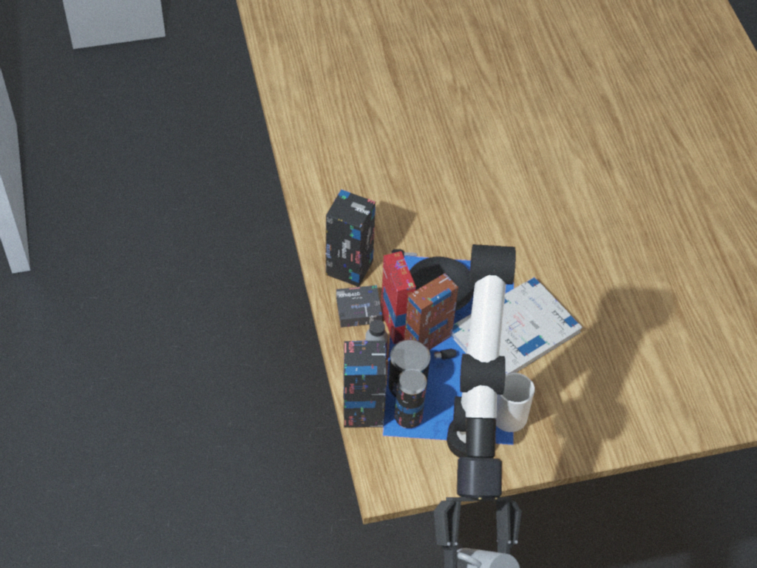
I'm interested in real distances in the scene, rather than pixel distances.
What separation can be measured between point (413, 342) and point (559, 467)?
35.5cm

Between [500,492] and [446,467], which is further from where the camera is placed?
[446,467]

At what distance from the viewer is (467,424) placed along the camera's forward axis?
2097 millimetres

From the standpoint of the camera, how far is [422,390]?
234.5cm

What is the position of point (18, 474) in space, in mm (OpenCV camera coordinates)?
(-861, 455, 3114)

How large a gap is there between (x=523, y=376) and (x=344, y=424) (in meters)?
0.346

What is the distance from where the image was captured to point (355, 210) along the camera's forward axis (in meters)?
2.501

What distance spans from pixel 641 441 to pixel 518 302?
36.9 cm

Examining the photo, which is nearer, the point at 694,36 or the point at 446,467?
the point at 446,467

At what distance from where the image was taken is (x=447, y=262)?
265.3cm

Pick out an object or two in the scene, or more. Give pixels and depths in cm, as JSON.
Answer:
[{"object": "plug", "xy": [445, 354], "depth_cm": 252.5}, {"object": "mug", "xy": [514, 402], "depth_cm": 236.7}]

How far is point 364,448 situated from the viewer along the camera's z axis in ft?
7.944

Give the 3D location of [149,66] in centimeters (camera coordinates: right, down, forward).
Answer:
(-68.8, -65.4, 391.9)

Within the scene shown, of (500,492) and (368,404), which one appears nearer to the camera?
(500,492)

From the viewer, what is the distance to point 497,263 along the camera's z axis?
209.2 cm

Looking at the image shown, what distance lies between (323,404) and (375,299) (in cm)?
73.2

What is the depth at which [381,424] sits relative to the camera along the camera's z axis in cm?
244.0

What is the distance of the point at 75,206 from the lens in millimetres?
3596
